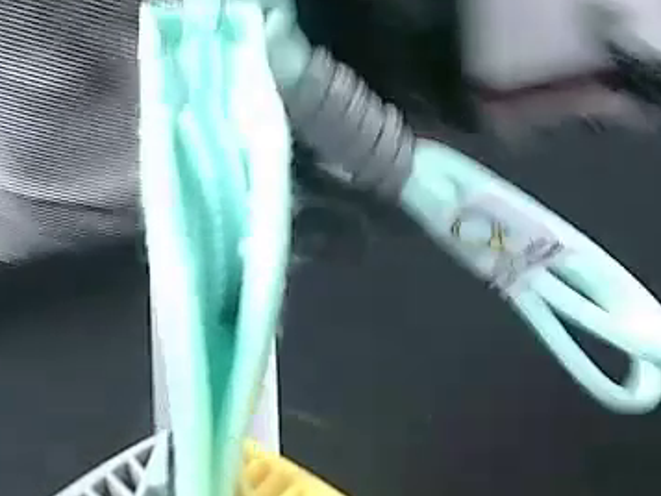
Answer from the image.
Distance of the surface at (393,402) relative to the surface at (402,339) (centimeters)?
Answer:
4.7 cm
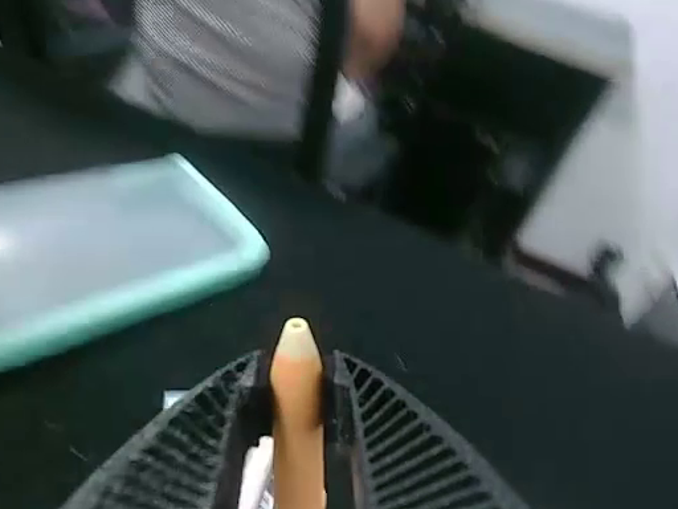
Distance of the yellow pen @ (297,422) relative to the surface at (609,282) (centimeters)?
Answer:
158.9 cm
